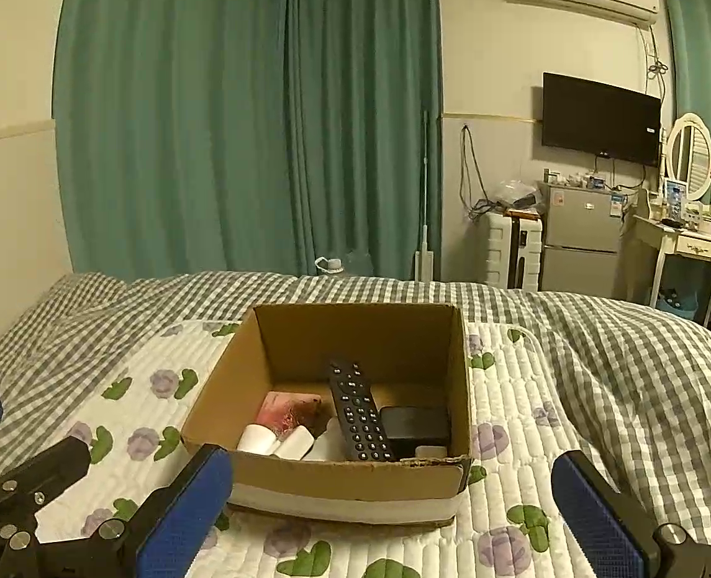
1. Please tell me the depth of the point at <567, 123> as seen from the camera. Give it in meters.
1.71 meters.
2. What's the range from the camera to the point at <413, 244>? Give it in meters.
2.30 meters.
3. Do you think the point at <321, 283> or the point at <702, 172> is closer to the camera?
The point at <321, 283>.
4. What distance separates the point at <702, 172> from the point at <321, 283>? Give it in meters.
2.30 meters.
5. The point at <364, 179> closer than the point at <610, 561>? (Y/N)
N.
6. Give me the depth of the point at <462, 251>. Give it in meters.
2.18 meters.
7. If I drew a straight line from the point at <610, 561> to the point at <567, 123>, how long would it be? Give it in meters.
2.20 meters.
